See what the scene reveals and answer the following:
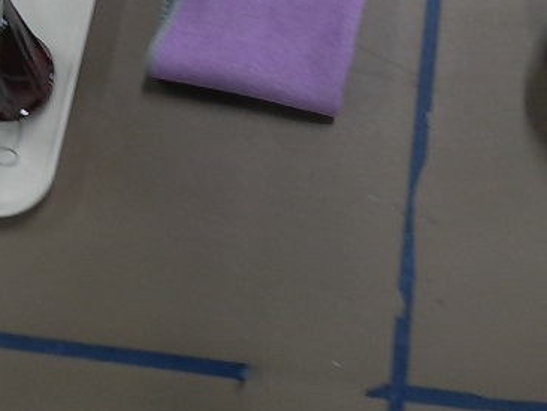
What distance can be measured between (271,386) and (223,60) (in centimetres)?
20.5

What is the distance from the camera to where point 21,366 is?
16.56 inches

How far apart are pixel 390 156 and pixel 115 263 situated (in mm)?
189

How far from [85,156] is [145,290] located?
9.8 centimetres

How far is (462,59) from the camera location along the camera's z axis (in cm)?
46.4

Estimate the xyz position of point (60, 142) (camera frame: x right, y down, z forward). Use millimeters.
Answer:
(-140, -41, 444)

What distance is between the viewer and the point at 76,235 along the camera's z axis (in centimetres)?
43.7

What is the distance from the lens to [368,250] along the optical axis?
438 mm

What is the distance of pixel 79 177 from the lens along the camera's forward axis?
1.459ft

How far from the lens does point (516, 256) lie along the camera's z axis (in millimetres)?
440

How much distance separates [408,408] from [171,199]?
0.635 ft

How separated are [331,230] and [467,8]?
0.176 m

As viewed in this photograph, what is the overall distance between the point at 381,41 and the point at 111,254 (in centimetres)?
22.6

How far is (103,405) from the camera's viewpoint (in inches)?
16.42

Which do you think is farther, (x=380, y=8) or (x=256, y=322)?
(x=380, y=8)

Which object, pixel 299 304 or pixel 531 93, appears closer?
pixel 299 304

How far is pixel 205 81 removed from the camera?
0.441m

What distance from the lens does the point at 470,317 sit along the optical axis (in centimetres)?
43.2

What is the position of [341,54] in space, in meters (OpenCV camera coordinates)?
(0.042, -0.095, 0.439)

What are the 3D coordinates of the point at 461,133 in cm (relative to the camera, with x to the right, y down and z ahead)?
(11.9, -4.6, 45.4)
